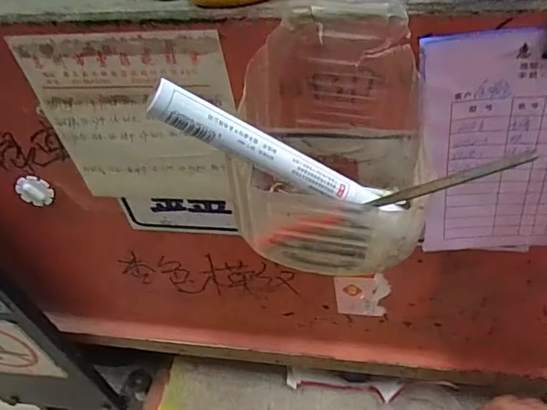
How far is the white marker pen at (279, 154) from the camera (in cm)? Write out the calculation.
Opposite edges: (152, 94), (365, 202)
True size across the line of sight ≈ 10.6 cm
Size in the image = √((365 - 152)² + (202 - 94)²) = 239 px
Focal length ≈ 480 px
Depth = focal length × true size / size in the image = 480 × 10.6 / 239 = 21.3 cm
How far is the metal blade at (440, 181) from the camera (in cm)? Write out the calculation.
Opposite edges: (371, 205), (538, 152)
True size across the line of sight ≈ 7.1 cm
Size in the image = √((538 - 371)² + (205 - 152)²) = 175 px
Depth = focal length × true size / size in the image = 480 × 7.1 / 175 = 19.5 cm
